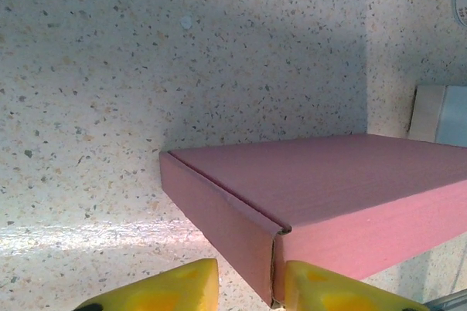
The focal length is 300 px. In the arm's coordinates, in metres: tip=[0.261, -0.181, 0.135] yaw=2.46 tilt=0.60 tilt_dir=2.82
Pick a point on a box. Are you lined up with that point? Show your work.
Box: at (352, 204)
Going straight down, the gripper lands at: (248, 273)
Error right in the image ≈ 0.040 m
Error up in the image ≈ 0.016 m
Image right, in the arm's axes = (cos(yaw), sin(yaw)) = (cos(2.46), sin(2.46)) = (-0.777, 0.630)
Image up, in the arm's axes = (-sin(yaw), cos(yaw)) = (-0.630, -0.777)
Move = error right × image right + error up × image up = 0.040 × (-0.777, 0.630) + 0.016 × (-0.630, -0.777) = (-0.041, 0.013) m
Goal = tip + move = (0.261, -0.181) + (-0.041, 0.013) = (0.220, -0.168) m
Length of the move = √((-0.041)² + 0.013²) = 0.043 m
Lined up (within 0.02 m)? 0.043 ≥ 0.02, so no
